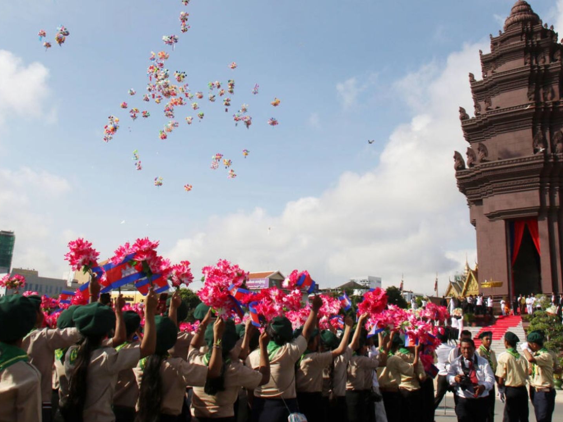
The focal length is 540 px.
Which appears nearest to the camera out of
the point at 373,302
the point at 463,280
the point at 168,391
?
the point at 168,391

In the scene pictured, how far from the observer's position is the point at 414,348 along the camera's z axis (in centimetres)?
842

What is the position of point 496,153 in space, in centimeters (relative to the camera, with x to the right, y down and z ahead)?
(1288, -345, 3194)

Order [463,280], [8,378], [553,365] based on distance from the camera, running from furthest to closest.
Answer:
[463,280] > [553,365] > [8,378]

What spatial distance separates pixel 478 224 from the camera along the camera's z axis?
107 ft

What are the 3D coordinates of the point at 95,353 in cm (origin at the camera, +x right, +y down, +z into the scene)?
(-129, 99, 379)

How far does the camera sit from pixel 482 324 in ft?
85.1

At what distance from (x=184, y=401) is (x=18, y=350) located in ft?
6.15

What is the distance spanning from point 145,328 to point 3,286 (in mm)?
4628

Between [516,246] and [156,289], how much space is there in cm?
3010

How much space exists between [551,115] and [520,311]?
12126mm

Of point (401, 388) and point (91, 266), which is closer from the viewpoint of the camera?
point (91, 266)

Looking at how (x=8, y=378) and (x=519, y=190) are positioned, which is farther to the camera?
(x=519, y=190)

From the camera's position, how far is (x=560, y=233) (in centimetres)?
2982

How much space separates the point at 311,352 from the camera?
623 centimetres

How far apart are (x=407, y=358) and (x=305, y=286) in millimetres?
2805

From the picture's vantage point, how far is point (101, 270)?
5267 mm

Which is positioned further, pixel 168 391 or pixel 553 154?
pixel 553 154

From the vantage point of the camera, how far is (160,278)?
4947 mm

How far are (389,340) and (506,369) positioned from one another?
2.03 metres

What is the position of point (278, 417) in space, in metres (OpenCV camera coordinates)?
(-0.03, 2.03, 5.30)

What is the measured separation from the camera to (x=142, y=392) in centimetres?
420

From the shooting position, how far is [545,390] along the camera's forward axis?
7.92m
